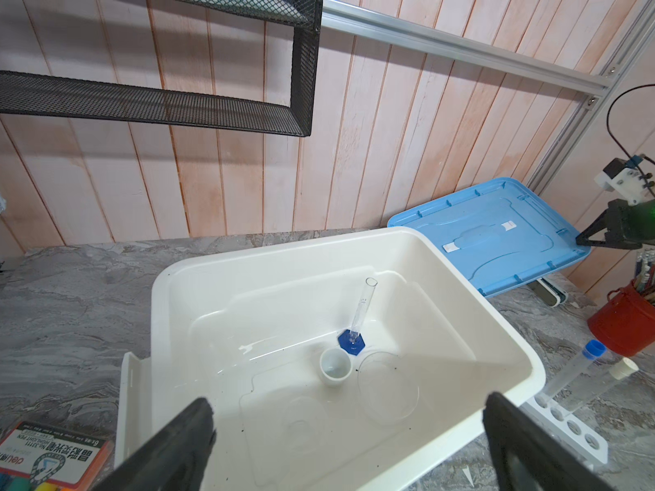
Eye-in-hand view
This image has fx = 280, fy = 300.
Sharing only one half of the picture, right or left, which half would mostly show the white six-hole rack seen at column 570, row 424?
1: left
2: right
2
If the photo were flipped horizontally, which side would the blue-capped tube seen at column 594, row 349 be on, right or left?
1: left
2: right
1
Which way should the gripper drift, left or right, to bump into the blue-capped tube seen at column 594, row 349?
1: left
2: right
2
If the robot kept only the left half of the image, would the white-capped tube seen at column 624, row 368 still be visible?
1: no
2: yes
1
